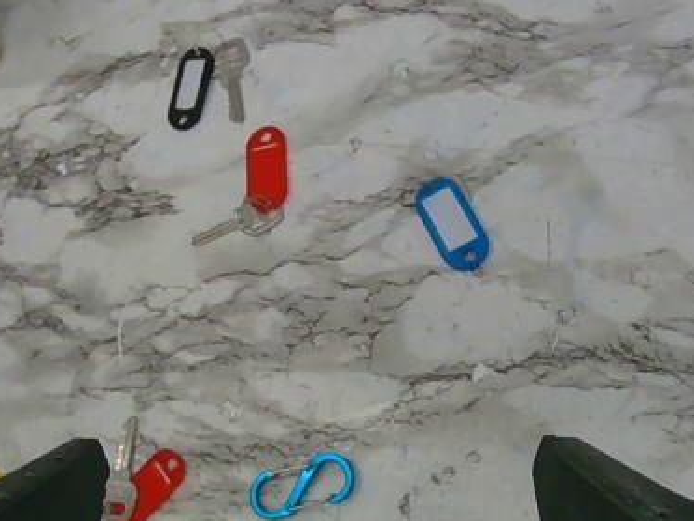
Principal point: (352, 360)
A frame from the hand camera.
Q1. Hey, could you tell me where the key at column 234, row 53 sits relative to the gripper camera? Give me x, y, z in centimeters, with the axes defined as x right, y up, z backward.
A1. (-6.6, 17.0, -40.6)

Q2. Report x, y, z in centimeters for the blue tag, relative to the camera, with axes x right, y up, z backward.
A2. (4.4, 6.8, -33.9)

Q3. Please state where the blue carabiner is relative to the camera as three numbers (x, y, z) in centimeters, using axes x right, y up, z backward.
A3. (-1.5, -4.5, -33.1)

